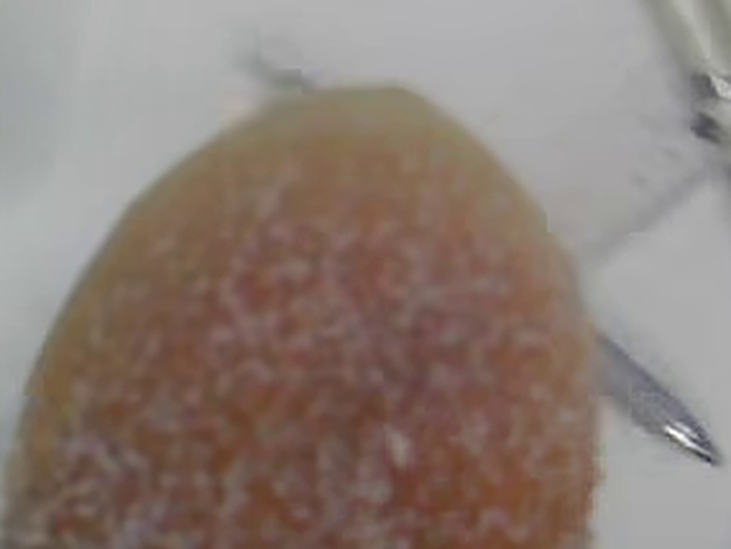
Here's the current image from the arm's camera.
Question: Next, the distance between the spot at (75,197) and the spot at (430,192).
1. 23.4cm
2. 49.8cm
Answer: 1.

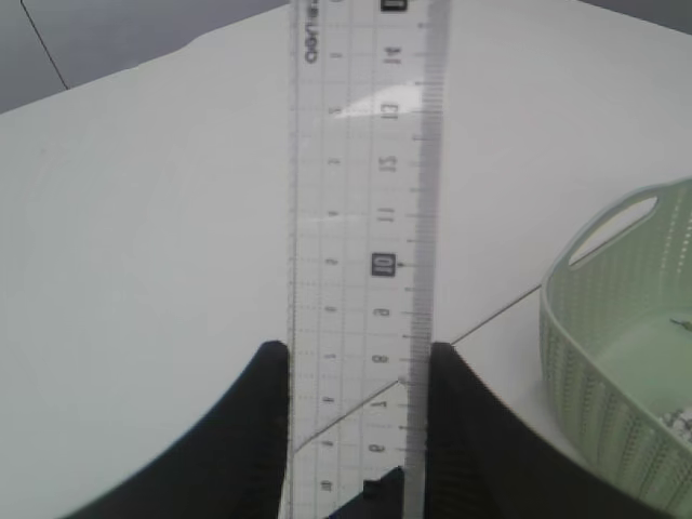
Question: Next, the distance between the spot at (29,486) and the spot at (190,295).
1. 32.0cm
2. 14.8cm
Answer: 2.

